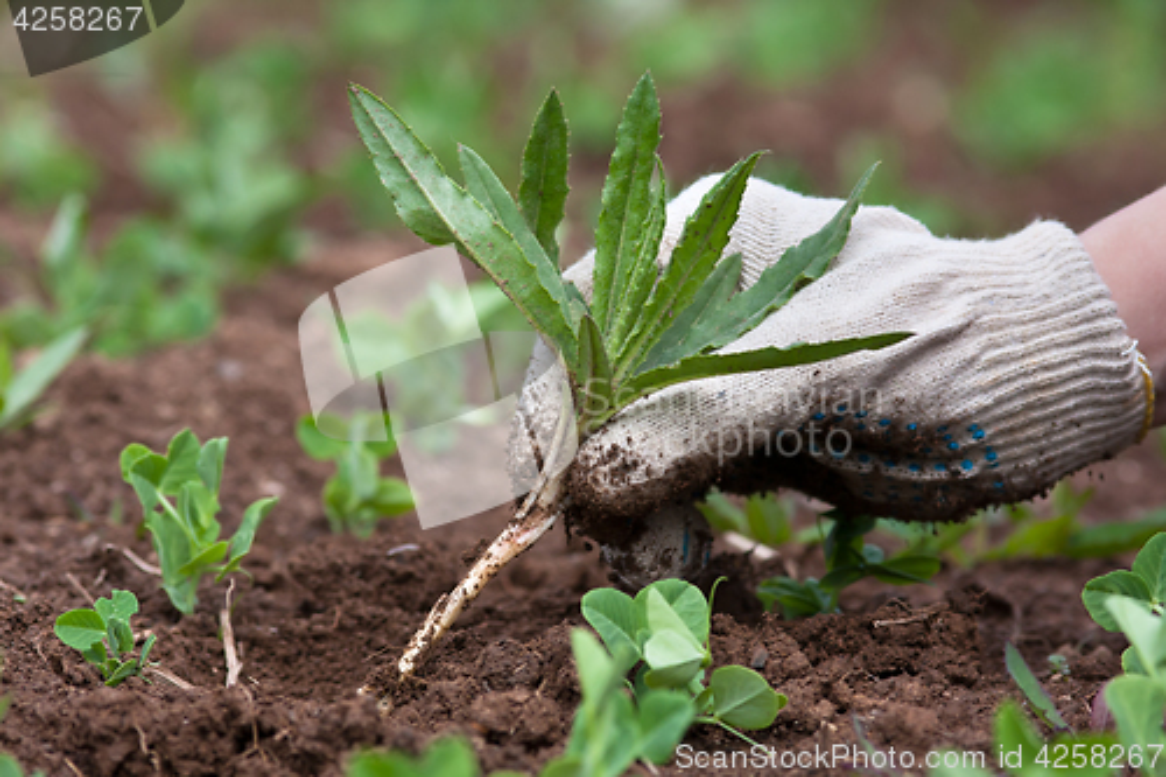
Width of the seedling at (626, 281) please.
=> 163 mm
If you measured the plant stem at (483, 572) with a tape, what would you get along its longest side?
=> 84 mm
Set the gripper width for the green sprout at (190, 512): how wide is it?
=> 41 mm
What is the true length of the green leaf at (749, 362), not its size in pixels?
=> 82 mm
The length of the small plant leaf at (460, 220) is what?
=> 98 mm
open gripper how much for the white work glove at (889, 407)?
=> 100 mm
